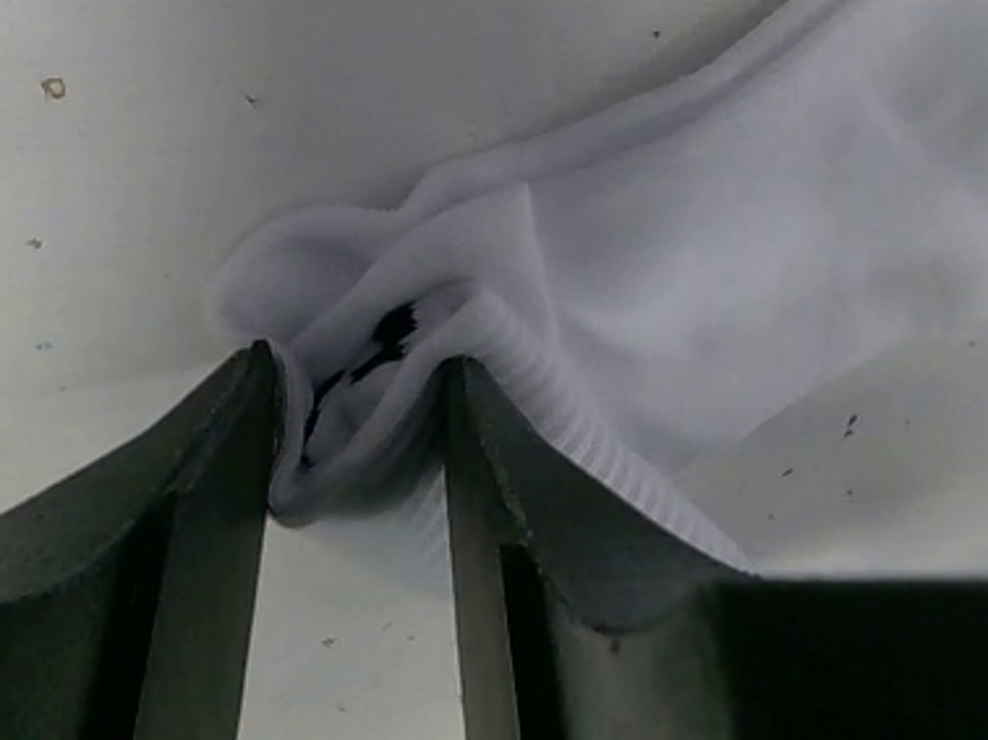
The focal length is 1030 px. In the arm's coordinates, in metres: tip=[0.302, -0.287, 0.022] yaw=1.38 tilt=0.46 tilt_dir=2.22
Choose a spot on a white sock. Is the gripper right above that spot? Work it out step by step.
White sock: at (822, 223)
Spot straight below the gripper: (337, 332)
Offset right in the picture ≈ 0.084 m
Offset up in the picture ≈ 0.007 m
Picture right, in the arm's axes = (cos(yaw), sin(yaw)) = (cos(1.38), sin(1.38)) = (0.190, 0.982)
Picture up, in the arm's axes = (-sin(yaw), cos(yaw)) = (-0.982, 0.190)
Move = offset right · picture right + offset up · picture up = 0.084 · (0.190, 0.982) + 0.007 · (-0.982, 0.190) = (0.009, 0.084) m
Target = tip + move = (0.302, -0.287) + (0.009, 0.084) = (0.311, -0.203) m
Length of the move = √(0.009² + 0.084²) = 0.084 m
Lined up (within 0.02 m)? 0.084 ≥ 0.02, so no
